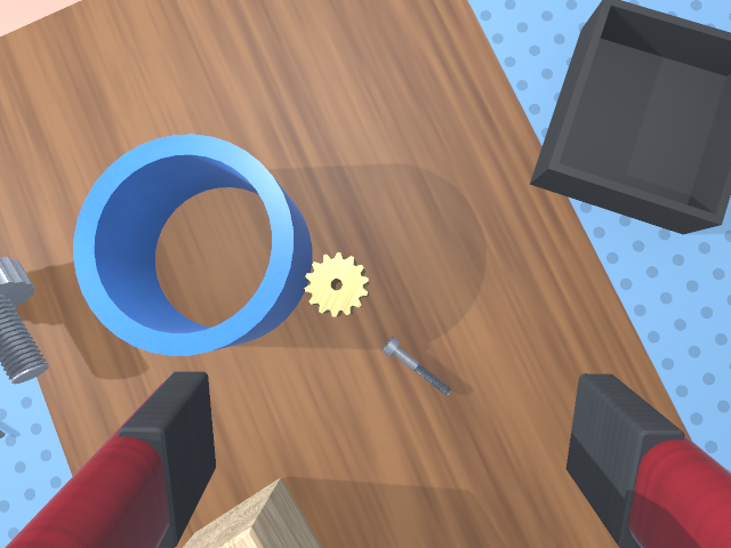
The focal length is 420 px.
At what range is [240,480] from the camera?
8.42 inches

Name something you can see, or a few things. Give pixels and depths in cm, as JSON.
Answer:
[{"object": "bolt", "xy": [415, 365], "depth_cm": 20.8}, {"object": "tray", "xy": [644, 120], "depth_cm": 21.9}, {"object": "gear", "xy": [326, 284], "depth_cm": 19.9}]

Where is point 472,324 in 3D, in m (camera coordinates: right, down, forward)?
(0.055, 0.026, 0.216)

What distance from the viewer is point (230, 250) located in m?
0.22

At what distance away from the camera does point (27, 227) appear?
230 millimetres

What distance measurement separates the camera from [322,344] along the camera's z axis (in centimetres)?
21.8

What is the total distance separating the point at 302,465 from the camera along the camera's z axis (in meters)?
0.21

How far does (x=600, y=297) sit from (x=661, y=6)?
16.2cm

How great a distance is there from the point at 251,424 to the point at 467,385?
0.11 meters

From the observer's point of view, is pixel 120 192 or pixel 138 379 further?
pixel 138 379

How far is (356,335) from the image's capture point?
8.58 inches

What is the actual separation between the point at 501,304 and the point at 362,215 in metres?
0.09

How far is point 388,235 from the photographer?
0.22 m

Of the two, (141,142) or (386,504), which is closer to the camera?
(386,504)

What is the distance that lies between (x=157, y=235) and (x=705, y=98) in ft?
0.97

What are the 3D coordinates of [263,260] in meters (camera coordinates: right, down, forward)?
(-0.054, -0.007, 0.223)

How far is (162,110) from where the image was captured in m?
0.23
